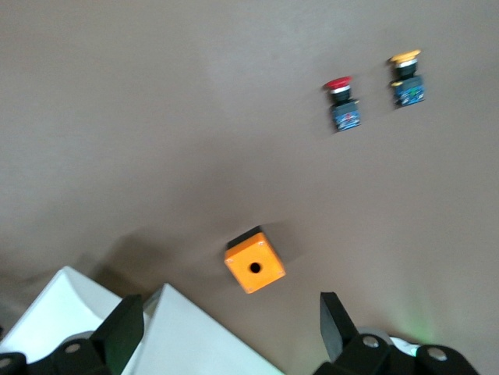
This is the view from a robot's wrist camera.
finger alignment to the red-capped button ... right: 153mm / up: 186mm
the orange box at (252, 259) lateral side relative to the gripper ... right
the orange box ahead of fingertips along the approach axis ... 327mm
range to the red-capped button ... 452mm
